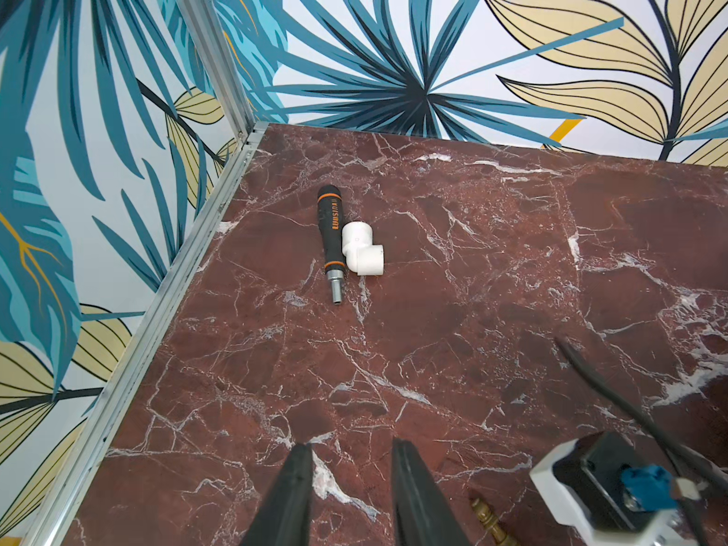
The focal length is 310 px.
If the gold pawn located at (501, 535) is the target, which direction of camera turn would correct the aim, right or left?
right
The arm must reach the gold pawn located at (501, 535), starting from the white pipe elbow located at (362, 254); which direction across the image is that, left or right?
right
